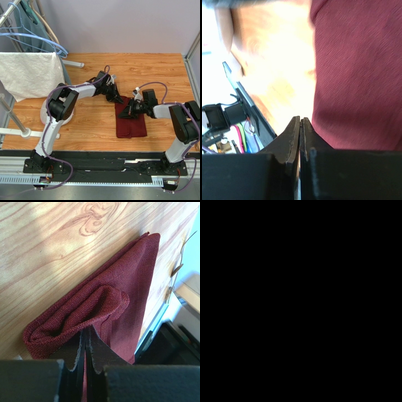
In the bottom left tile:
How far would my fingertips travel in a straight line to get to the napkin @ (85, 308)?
23 millimetres

